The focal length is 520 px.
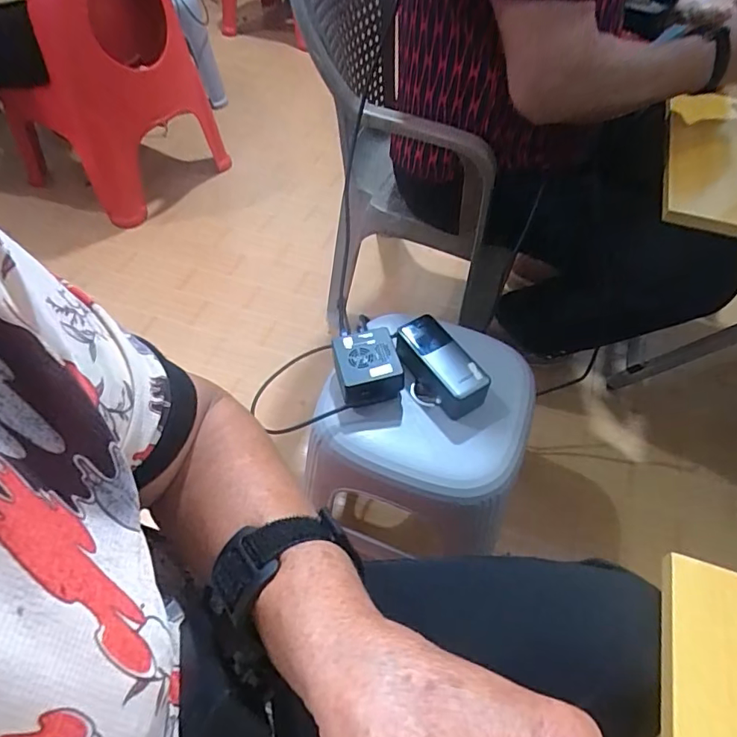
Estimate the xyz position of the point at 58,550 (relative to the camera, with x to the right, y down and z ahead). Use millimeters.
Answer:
(-101, 59, 168)

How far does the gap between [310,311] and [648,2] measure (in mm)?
838

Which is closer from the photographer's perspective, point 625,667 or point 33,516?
point 33,516

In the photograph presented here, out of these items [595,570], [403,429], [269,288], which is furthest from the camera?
[269,288]

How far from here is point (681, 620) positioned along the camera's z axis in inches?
12.35

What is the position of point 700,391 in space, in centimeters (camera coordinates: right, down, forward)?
(75.1, 5.3, 116.4)

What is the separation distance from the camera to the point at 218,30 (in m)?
1.752

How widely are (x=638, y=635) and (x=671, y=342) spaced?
86.8 cm

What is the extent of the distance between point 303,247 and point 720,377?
3.358ft

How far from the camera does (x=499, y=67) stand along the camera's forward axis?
0.765 meters

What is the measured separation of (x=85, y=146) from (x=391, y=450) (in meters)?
0.955

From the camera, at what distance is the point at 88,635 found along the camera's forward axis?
166mm

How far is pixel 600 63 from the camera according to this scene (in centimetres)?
57.2

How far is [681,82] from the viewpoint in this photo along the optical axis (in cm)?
64.0

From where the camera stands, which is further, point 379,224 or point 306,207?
point 306,207

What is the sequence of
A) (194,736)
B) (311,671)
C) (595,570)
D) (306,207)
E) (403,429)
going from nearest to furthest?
(311,671) → (194,736) → (595,570) → (403,429) → (306,207)

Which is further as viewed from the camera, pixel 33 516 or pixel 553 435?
pixel 553 435

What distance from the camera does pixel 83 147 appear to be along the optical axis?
3.543ft

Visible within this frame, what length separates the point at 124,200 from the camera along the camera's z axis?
1.163 meters

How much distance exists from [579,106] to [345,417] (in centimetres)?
46.2

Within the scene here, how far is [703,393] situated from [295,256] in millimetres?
992

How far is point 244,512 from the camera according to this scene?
0.244 meters

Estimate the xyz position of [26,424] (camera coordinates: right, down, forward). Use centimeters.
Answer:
(-11.6, 1.9, 17.4)
